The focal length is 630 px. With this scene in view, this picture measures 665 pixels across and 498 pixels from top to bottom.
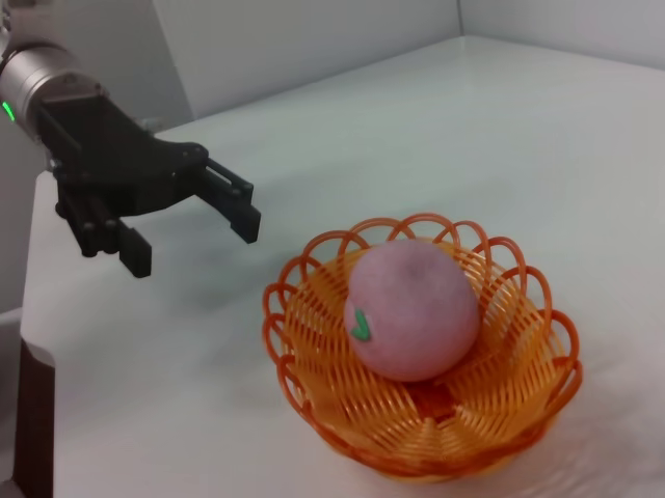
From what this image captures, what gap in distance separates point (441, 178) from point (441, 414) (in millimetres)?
260

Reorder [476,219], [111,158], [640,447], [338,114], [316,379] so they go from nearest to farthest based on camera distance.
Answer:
[640,447]
[316,379]
[111,158]
[476,219]
[338,114]

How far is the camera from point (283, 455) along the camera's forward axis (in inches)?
10.97

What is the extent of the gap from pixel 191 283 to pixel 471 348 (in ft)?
0.714

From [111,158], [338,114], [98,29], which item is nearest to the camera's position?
[111,158]

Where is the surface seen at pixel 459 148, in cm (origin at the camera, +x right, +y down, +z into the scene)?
(10.3, -8.7, 53.9)

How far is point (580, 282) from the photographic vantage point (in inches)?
13.45

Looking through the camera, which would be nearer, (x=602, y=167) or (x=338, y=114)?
(x=602, y=167)

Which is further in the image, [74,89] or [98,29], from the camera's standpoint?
[98,29]

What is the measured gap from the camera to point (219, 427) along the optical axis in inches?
11.96

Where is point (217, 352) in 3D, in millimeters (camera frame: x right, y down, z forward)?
(-69, 58, 358)

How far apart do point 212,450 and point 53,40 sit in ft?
0.948

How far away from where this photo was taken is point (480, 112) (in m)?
0.606

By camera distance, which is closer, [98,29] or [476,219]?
[476,219]

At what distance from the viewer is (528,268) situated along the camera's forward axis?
11.10 inches

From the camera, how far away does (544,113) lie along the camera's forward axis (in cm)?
56.7

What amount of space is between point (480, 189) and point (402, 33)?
1.569ft

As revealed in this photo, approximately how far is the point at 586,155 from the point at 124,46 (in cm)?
62.1

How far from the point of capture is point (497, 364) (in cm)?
28.4

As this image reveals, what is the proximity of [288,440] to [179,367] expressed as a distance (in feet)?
0.317

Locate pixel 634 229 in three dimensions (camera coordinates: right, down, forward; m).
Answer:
(0.174, -0.012, 0.374)

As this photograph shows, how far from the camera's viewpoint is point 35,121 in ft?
1.249

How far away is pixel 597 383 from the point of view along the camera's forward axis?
276 millimetres
